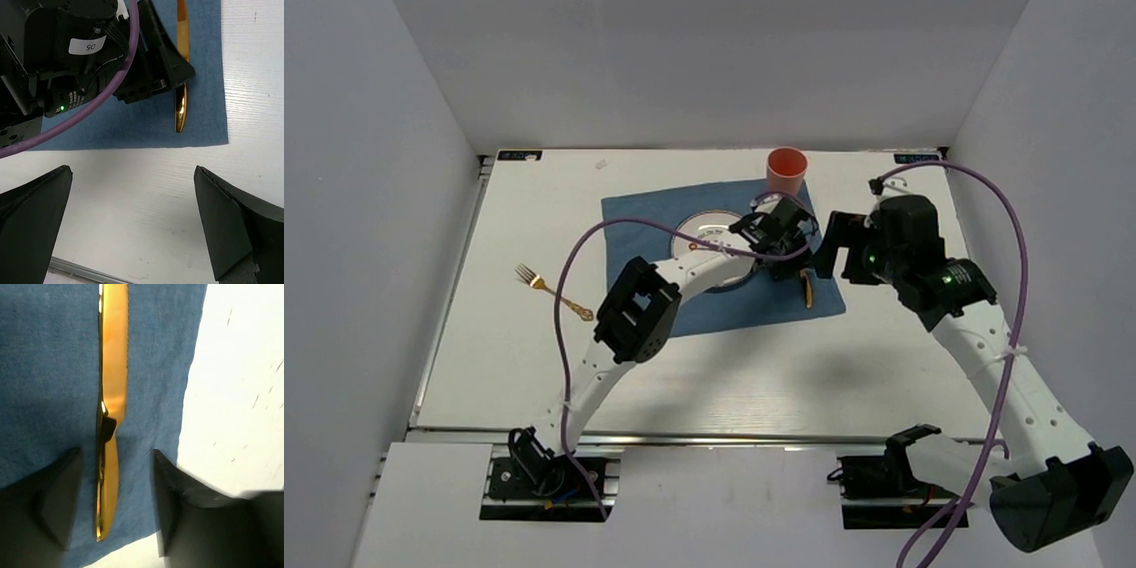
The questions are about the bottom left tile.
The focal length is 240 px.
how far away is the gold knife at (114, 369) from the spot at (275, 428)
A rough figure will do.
254 millimetres
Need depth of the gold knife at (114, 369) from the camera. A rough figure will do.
136 millimetres
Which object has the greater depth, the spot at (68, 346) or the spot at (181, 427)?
the spot at (181, 427)
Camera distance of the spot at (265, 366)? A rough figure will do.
241 millimetres
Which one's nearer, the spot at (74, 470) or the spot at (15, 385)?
the spot at (15, 385)
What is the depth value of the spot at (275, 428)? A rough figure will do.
310 millimetres
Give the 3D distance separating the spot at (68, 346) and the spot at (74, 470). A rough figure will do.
64 millimetres
